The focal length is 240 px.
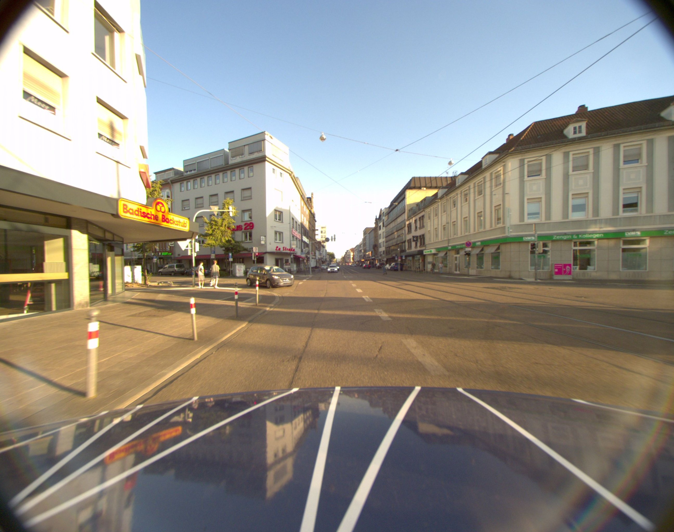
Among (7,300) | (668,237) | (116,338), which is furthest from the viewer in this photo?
(668,237)

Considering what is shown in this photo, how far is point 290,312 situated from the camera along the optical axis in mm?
8114

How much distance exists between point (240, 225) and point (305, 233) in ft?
72.1

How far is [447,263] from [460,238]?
20.4ft

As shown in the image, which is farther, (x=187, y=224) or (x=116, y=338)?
(x=187, y=224)

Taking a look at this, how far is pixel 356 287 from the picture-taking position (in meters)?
14.8

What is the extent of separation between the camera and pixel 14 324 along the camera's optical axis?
553 centimetres

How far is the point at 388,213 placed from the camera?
236ft

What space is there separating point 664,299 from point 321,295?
559 inches

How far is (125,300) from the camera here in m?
9.69

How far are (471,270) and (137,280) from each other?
3276cm

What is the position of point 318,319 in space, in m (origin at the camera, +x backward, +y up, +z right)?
(-7.04, -1.51, -0.60)

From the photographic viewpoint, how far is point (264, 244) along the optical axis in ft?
107

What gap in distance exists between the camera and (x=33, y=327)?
5575mm

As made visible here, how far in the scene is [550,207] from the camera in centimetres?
2008

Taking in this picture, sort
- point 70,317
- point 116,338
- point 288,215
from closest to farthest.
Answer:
point 116,338, point 70,317, point 288,215

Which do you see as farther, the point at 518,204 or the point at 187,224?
the point at 518,204

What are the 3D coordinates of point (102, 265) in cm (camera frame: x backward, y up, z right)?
(-862, 12, -860)

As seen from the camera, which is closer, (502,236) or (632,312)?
(632,312)

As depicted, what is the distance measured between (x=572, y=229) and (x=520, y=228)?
3491mm

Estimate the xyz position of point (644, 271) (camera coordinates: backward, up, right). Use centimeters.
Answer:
(-1787, -20, 2310)

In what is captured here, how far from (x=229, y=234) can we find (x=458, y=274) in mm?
29116

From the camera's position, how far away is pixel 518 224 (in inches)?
827
